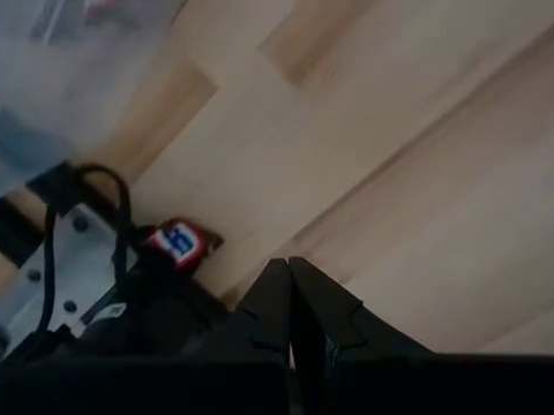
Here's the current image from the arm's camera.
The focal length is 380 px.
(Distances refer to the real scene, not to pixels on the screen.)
Please give distance of the spot at pixel (427, 43) from the spot at pixel (450, 30). No need to be exact.
~0.01 m.
From where this photo was taken, how far away is the spot at pixel (299, 293)? No need to be exact.
~0.08 m.
Distance from the spot at pixel (103, 249) to the spot at pixel (469, 31)? No need to be exact.
~0.23 m.
The spot at pixel (103, 249) further away than the spot at pixel (469, 31)? Reply YES or NO.
YES.
distance camera the spot at pixel (450, 30)
No need to be exact.
~0.19 m.
Let me know the depth of the spot at pixel (140, 253). No need to be exact.
~0.22 m.
Depth to the spot at pixel (427, 43), please. No need to be exact.
~0.19 m.
